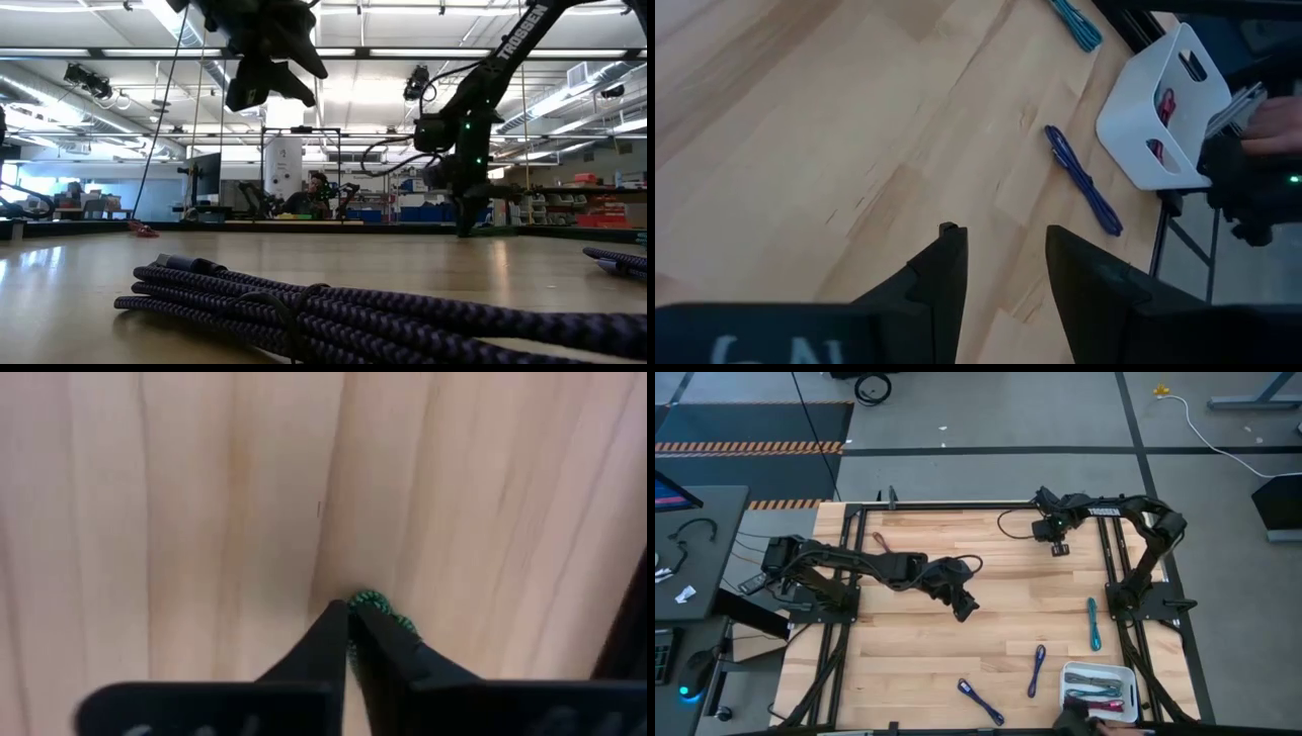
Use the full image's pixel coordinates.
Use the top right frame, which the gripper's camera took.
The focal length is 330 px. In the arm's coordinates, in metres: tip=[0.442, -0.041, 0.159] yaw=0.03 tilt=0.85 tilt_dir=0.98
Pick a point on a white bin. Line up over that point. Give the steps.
White bin: pixel (1135, 107)
Spot straight below the gripper: (872, 268)
Offset right in the picture ≈ 0.261 m
Offset up in the picture ≈ 0.185 m
Picture right, in the arm's axes = (cos(yaw), sin(yaw)) = (cos(0.03), sin(0.03)) = (1.000, 0.030)
Picture up, in the arm's axes = (-sin(yaw), cos(yaw)) = (-0.030, 1.000)
Move = offset right × picture right + offset up × picture up = 0.261 × (1.000, 0.030) + 0.185 × (-0.030, 1.000) = (0.255, 0.193) m
New position = tip + move = (0.442, -0.041) + (0.255, 0.193) = (0.697, 0.152) m
Length of the move = √(0.255² + 0.193²) = 0.320 m
Lined up to begin with (within 0.02 m)? 0.320 ≥ 0.02, so no
